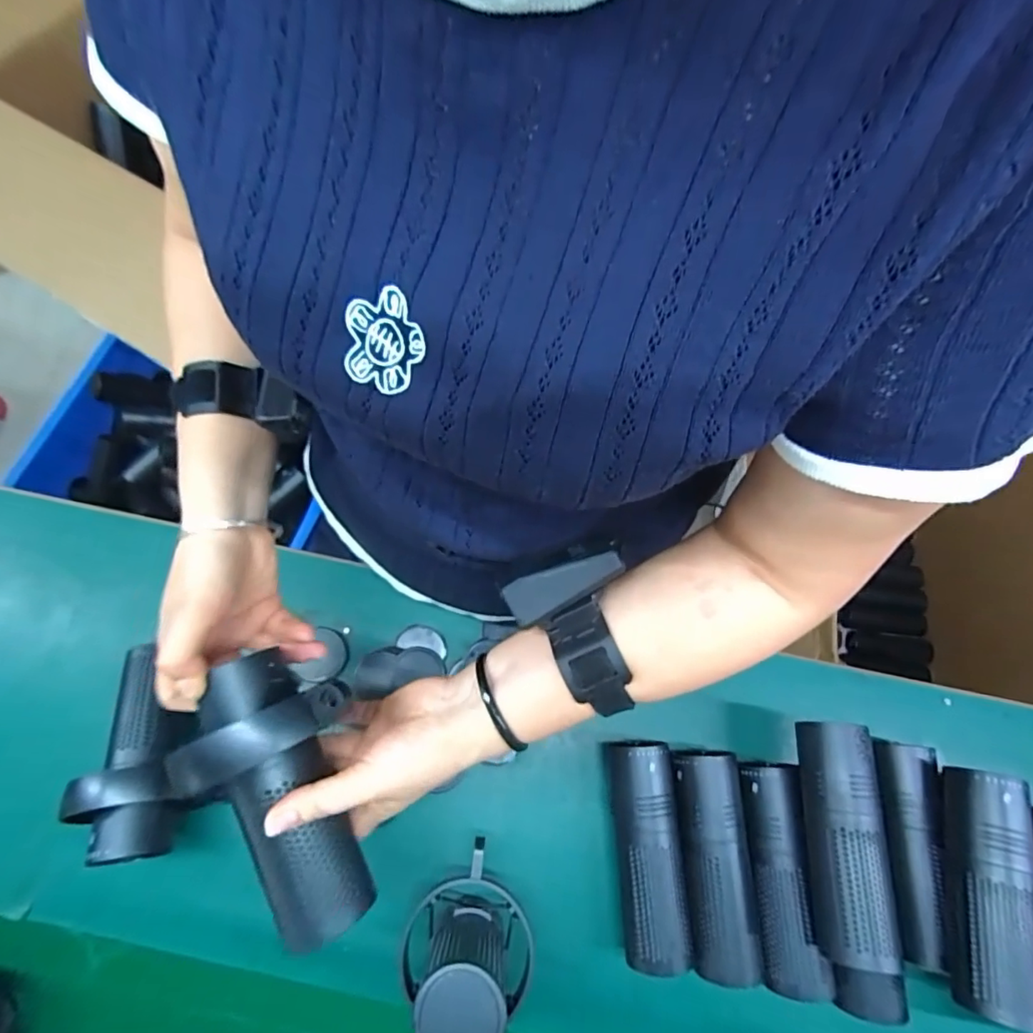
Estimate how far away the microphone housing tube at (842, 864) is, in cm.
43.1
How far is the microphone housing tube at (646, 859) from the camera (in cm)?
46.6
